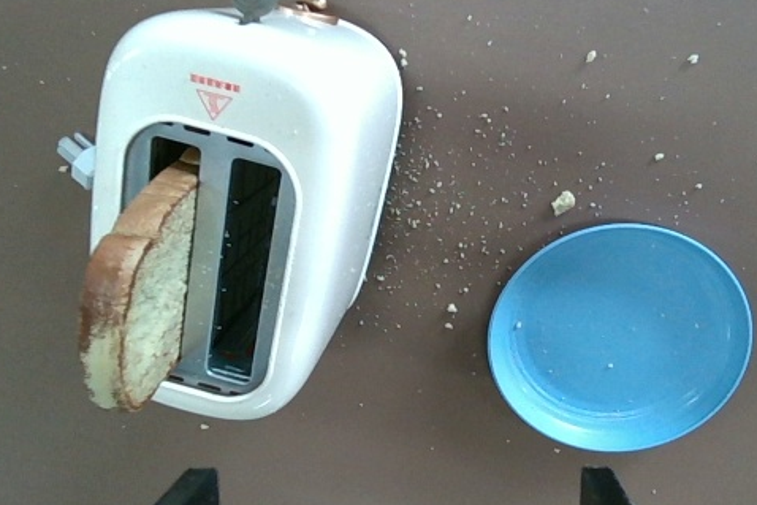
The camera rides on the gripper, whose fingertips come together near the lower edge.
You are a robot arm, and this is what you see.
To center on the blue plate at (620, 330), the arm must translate right.
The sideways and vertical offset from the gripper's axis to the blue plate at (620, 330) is 15 centimeters to the right and 3 centimeters down.
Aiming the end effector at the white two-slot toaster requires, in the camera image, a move up.
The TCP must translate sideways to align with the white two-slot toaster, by 6 centimeters to the left.
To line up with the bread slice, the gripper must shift left.
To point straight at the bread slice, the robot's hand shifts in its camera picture up.
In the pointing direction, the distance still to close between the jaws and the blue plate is 32 centimeters.
